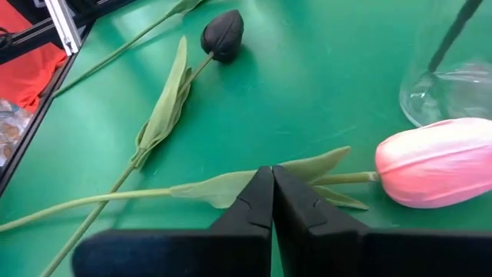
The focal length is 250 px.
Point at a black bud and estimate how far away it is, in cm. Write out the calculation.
Pixel: (224, 35)
Opposite edges: (203, 31), (241, 38)
Span in the image = sqrt((241 - 203)^2 + (38 - 31)^2) = 39 px
Real span ≈ 3.2 cm
Distance = focal length * real span / span in the image = 250 * 3.2 / 39 = 20.5 cm
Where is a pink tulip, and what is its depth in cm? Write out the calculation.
Pixel: (438, 162)
Opposite edges: (428, 125), (448, 205)
Span in the image = sqrt((448 - 428)^2 + (205 - 125)^2) = 82 px
Real span ≈ 3.1 cm
Distance = focal length * real span / span in the image = 250 * 3.1 / 82 = 9.5 cm
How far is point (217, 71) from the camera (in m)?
0.22
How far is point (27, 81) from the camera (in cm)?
229.3
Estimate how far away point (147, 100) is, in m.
0.23
